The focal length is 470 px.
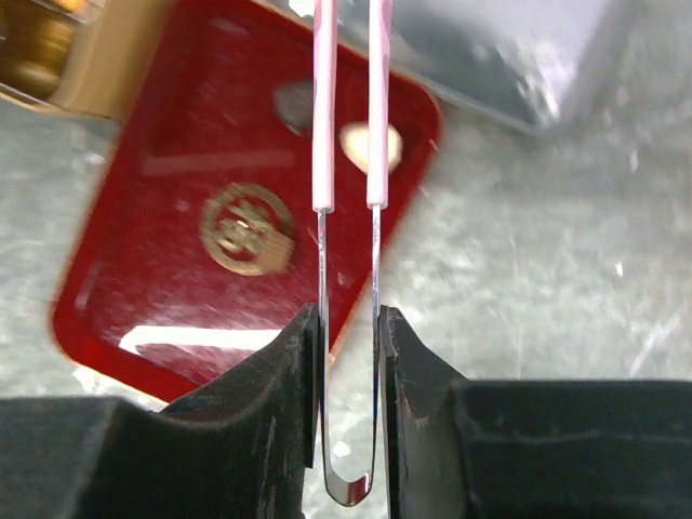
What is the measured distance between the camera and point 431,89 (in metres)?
0.274

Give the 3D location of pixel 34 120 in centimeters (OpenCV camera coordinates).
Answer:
(-18.7, -8.3, 28.9)

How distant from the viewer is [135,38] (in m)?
0.257

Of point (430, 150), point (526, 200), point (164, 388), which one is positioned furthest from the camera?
point (164, 388)

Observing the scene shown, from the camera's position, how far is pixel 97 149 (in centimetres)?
29.1

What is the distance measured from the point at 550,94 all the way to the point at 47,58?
28.2 centimetres

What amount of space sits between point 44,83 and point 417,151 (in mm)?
202

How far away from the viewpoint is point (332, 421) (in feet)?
1.039

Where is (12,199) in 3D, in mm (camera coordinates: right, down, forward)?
(-206, -37, 299)

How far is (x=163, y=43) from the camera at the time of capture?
10.36 inches

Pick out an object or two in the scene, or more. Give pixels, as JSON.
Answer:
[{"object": "pink tweezers", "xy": [322, 108]}]

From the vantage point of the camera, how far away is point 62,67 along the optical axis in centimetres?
26.0

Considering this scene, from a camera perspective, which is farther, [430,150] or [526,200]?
[526,200]

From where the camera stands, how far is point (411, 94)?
262 millimetres

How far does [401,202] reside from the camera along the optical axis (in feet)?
0.895

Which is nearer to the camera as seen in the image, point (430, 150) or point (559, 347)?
point (430, 150)

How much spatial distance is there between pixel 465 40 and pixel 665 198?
0.157 metres

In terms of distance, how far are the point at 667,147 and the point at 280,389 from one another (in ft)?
0.967
